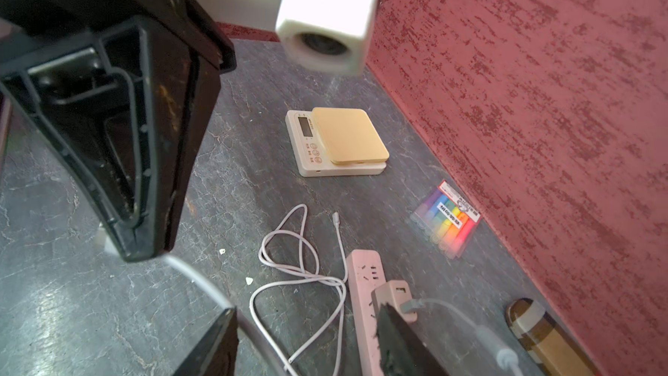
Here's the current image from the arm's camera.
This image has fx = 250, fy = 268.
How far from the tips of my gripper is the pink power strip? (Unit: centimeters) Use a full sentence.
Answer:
Distance from the claw tips to the pink power strip is estimated at 25.5 centimetres.
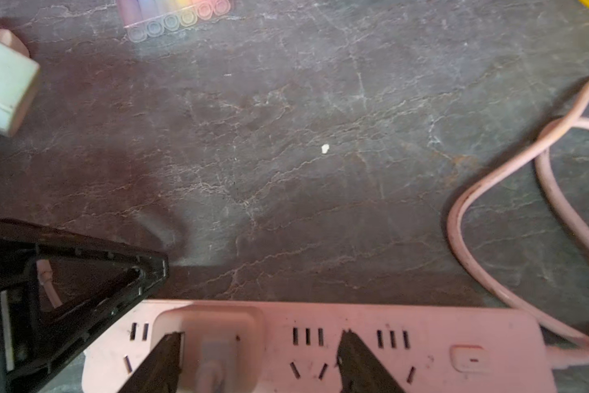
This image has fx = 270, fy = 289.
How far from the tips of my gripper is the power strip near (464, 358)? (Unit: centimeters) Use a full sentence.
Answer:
Distance from the claw tips to the power strip is estimated at 11.3 centimetres.
